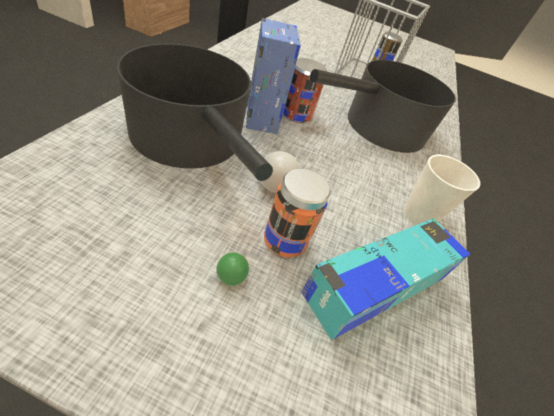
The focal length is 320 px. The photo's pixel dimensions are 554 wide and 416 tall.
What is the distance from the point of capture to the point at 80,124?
54.1cm

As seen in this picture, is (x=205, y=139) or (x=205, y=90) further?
(x=205, y=90)

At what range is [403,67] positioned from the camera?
0.762 m

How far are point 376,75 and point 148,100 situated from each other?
55.1cm

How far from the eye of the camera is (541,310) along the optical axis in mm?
1589

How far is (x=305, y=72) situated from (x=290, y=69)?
7.4 centimetres

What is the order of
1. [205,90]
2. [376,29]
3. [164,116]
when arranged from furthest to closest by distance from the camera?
[376,29], [205,90], [164,116]

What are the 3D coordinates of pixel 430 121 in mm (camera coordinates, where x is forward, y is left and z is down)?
(655, -311, -174)

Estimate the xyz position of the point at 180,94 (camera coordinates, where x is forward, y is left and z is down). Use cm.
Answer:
(62.9, 18.8, -22.0)

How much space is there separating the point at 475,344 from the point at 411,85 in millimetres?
1181

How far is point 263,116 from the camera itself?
619 millimetres

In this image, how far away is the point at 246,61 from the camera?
851 mm

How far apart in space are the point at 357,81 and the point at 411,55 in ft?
2.522

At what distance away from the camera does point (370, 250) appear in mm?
401

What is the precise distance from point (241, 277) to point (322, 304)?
99 mm

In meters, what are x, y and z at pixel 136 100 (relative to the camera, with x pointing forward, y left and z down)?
(0.451, 0.196, -0.150)

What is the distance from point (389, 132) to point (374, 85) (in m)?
0.102

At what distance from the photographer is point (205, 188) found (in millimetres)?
503

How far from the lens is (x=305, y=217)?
0.381 meters

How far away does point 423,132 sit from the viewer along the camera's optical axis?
26.51 inches

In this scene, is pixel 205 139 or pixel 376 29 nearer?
pixel 205 139

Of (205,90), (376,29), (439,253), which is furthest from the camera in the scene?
(376,29)
